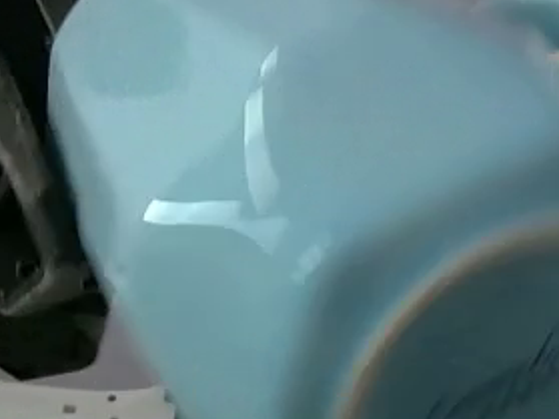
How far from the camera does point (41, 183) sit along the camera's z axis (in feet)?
0.468

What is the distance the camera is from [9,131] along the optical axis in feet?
0.502

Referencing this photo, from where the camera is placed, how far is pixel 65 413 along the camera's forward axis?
1.588 feet

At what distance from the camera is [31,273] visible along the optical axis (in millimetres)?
189

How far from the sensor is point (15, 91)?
167mm
